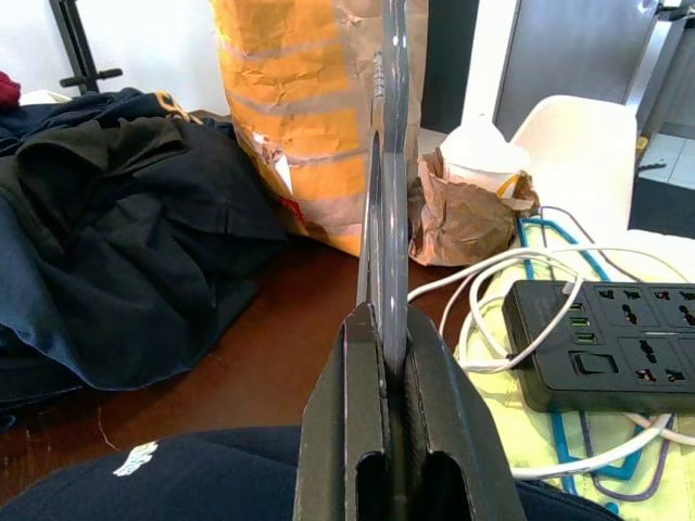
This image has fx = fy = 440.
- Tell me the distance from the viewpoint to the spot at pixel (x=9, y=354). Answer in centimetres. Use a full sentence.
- From the viewpoint of this photo, the spot at pixel (x=9, y=354) is 28.3 centimetres away.
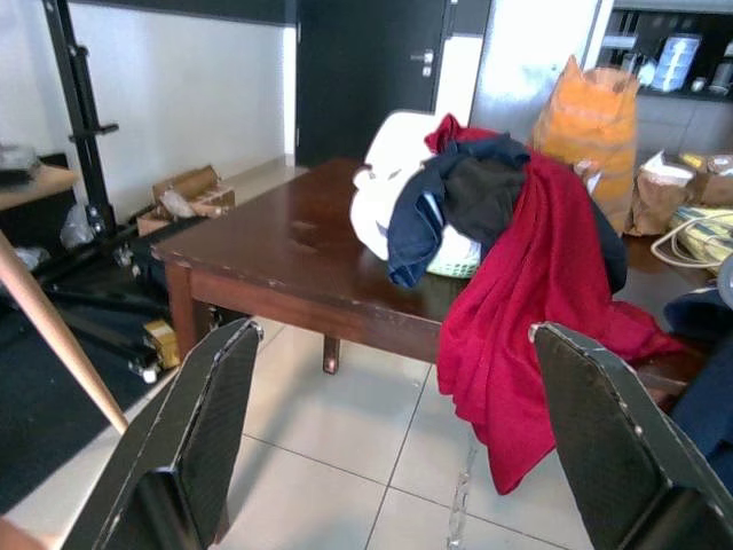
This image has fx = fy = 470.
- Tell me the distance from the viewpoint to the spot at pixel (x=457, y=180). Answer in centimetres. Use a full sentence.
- From the viewpoint of this photo, the spot at pixel (x=457, y=180) is 55.2 centimetres away.
